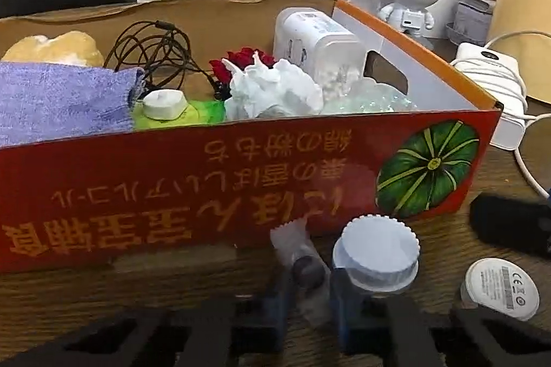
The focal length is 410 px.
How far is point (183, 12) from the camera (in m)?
0.309
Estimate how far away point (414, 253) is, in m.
0.170
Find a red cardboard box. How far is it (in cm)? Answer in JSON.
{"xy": [184, 188], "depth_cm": 15.1}
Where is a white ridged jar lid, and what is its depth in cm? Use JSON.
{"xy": [376, 254], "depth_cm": 16.7}
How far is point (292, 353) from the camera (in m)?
0.146
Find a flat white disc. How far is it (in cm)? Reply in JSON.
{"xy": [500, 289], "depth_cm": 17.0}
